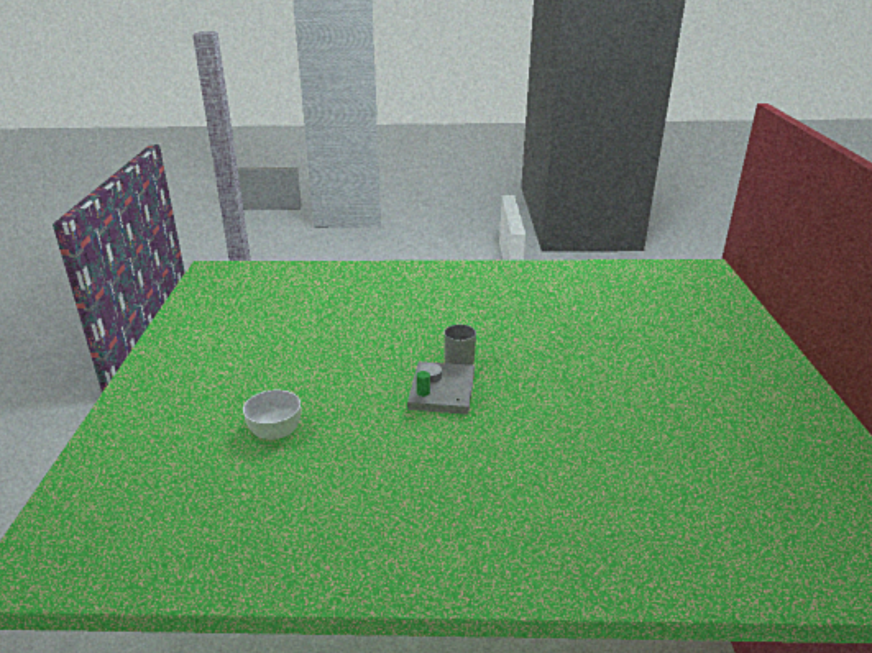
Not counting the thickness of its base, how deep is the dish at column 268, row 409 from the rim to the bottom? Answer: 0.028 m
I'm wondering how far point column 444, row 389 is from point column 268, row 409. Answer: 0.277 m
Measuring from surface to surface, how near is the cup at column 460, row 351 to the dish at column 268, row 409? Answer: 0.270 m
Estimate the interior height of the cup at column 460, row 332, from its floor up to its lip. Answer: 0.050 m
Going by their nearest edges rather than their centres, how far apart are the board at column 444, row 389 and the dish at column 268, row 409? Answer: 0.164 m
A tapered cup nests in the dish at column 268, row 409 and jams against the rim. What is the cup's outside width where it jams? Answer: 0.082 m
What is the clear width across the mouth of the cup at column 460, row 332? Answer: 0.052 m
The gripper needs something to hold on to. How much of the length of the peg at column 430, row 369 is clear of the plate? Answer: 0.015 m
